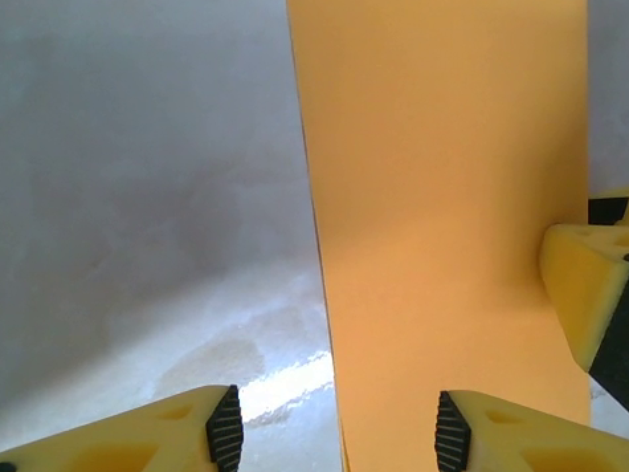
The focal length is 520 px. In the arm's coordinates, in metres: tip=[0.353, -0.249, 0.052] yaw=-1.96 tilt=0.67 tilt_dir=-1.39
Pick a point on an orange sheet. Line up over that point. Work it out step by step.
Orange sheet: at (442, 72)
Spot straight below the gripper: (254, 351)
Error right in the picture ≈ 0.054 m
Error up in the picture ≈ 0.070 m
Picture right, in the arm's axes = (cos(yaw), sin(yaw)) = (cos(-1.96), sin(-1.96)) = (-0.379, -0.925)
Picture up, in the arm's axes = (-sin(yaw), cos(yaw)) = (0.925, -0.379)
Move = error right · picture right + error up · picture up = 0.054 · (-0.379, -0.925) + 0.070 · (0.925, -0.379) = (0.044, -0.076) m
Goal = tip + move = (0.353, -0.249) + (0.044, -0.076) = (0.397, -0.325) m
Length of the move = √(0.044² + (-0.076)²) = 0.088 m
Lined up before the move (within 0.02 m)? 0.088 ≥ 0.02, so no
